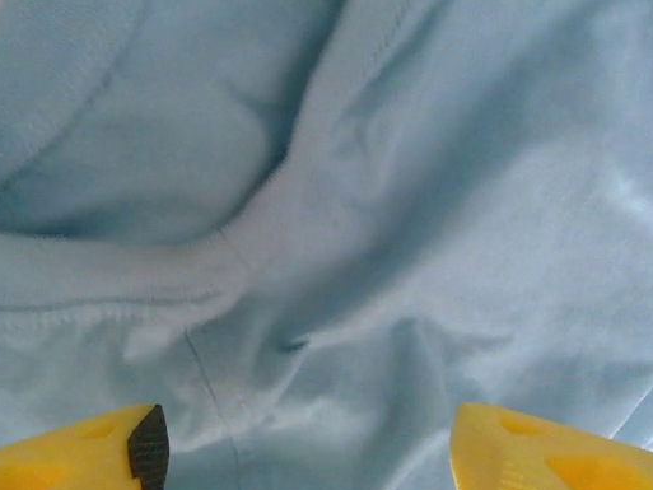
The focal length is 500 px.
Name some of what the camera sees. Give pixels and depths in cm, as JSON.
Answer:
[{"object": "collar", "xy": [57, 284], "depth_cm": 12.9}]

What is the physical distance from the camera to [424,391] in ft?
0.64

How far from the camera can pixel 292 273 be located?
0.504 ft

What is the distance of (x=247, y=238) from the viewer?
14.4 centimetres

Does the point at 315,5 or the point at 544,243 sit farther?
the point at 544,243

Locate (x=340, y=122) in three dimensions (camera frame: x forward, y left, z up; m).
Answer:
(0.141, -0.004, 0.034)

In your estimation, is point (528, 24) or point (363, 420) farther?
point (363, 420)

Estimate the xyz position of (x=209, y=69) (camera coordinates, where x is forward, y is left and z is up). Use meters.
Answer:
(0.123, 0.029, 0.044)

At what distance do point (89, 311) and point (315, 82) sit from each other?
0.09 meters

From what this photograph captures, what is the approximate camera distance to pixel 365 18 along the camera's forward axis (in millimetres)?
132

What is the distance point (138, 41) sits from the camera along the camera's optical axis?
11.5cm

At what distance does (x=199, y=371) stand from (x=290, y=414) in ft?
0.12

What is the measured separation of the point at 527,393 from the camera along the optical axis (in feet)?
0.72

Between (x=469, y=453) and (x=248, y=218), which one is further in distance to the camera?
(x=248, y=218)

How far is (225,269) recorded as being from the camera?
0.476 ft

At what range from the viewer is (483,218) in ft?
0.57

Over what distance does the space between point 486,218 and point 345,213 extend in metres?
0.05

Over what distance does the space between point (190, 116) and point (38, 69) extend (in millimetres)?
35
